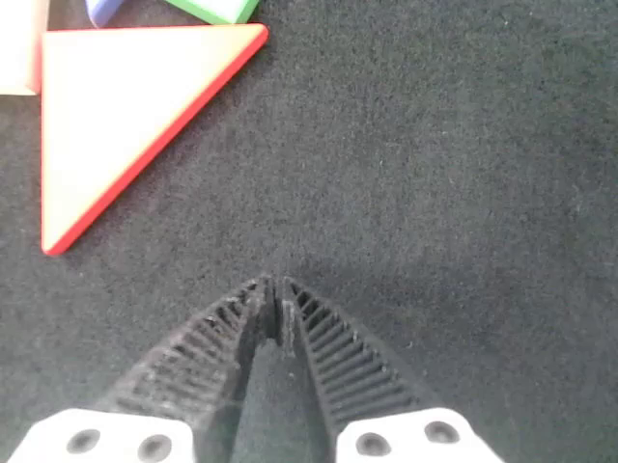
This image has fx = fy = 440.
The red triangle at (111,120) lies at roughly 5.1 inches from the camera.
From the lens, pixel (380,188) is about 5.5 inches away.
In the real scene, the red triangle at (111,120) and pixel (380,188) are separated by 3.3 inches, point to point.
